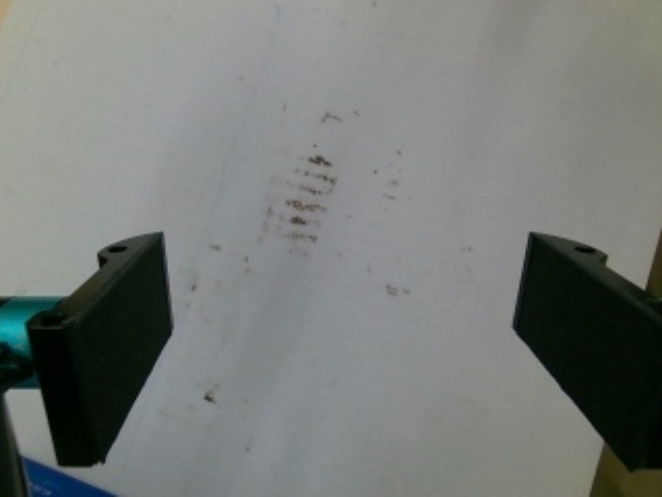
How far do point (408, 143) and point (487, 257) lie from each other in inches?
3.79

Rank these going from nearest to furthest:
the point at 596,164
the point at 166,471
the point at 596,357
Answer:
the point at 596,357 < the point at 166,471 < the point at 596,164

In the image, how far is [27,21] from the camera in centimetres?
32.6

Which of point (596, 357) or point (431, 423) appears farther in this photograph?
point (431, 423)

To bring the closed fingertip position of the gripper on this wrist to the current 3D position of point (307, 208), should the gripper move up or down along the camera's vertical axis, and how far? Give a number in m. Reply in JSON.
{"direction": "up", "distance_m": 0.036}

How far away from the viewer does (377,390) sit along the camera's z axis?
0.308 m

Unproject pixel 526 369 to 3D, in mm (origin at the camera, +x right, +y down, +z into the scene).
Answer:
(132, 82, 310)

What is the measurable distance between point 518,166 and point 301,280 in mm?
171

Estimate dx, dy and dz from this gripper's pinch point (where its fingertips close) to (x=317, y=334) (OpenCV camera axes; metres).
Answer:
(-0.012, 0.052, 0.196)

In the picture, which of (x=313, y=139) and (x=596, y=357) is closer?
(x=596, y=357)

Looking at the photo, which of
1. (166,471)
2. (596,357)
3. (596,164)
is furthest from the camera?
(596,164)

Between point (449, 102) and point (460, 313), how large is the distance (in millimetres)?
149

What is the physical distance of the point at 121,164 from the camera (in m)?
0.318

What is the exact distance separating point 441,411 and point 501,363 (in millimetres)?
52

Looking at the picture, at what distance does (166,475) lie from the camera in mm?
301

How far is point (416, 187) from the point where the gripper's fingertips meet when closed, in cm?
21.9

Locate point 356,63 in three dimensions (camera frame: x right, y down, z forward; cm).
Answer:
(1.8, -13.4, 32.6)

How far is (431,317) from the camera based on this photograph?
1.025 ft

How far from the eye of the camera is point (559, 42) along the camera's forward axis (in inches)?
12.94

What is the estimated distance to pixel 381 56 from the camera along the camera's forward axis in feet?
1.071

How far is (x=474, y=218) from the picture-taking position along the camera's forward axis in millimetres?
318

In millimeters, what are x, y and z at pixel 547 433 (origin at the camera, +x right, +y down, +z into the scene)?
(144, 124, 307)

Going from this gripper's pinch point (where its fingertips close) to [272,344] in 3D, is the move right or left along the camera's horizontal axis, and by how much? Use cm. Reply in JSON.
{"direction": "left", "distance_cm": 4.4}

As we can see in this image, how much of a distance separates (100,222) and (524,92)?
0.317 m

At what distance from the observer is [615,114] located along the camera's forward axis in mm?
325

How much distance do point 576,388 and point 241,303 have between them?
0.810 ft

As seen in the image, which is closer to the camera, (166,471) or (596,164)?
(166,471)
